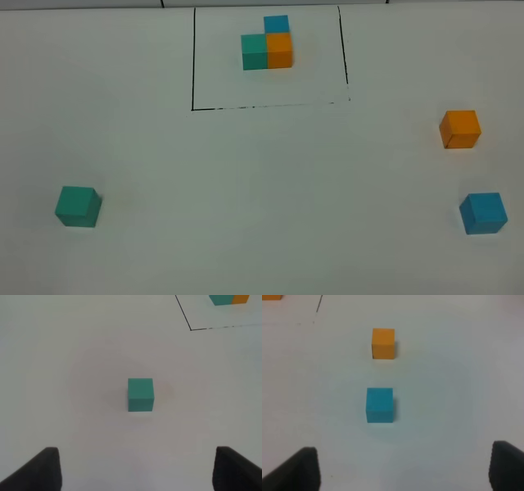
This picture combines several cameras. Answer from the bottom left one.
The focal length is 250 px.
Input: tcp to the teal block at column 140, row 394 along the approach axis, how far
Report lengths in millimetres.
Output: 228 millimetres
